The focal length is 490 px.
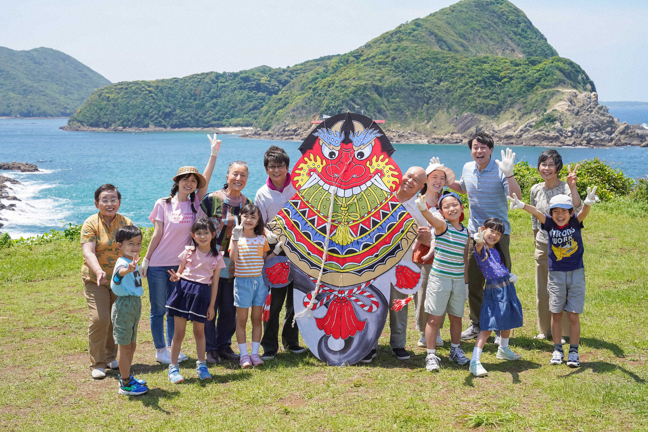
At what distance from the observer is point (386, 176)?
218 inches

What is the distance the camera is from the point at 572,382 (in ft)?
14.8

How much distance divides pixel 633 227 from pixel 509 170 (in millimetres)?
8304

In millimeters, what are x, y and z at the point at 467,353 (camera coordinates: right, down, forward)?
(1610, 1542, 5477)

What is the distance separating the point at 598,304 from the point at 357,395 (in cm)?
428

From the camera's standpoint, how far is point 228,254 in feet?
17.4

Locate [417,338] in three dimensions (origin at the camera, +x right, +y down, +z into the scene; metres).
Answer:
(1.17, 1.53, 6.07)

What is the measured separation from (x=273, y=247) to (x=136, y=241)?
1.56m

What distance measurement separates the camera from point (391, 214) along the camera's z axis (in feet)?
17.9

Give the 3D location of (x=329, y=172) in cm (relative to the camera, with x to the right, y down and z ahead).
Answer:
(6, -50, 562)

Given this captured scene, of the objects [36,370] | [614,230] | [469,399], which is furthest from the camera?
[614,230]

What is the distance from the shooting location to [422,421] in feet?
13.0

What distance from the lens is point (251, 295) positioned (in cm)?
518

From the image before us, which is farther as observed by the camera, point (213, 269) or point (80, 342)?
point (80, 342)

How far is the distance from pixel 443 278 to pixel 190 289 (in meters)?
2.53

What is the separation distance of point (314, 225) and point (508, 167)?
7.34ft

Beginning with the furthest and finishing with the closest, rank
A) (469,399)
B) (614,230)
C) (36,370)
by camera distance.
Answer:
1. (614,230)
2. (36,370)
3. (469,399)

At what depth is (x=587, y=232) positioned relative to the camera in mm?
11555

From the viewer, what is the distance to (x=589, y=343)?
5.49 m

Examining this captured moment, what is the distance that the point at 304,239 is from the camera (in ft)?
18.0

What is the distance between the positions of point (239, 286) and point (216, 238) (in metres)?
0.57

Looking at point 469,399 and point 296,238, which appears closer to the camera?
point 469,399

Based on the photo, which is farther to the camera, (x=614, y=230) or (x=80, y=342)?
(x=614, y=230)
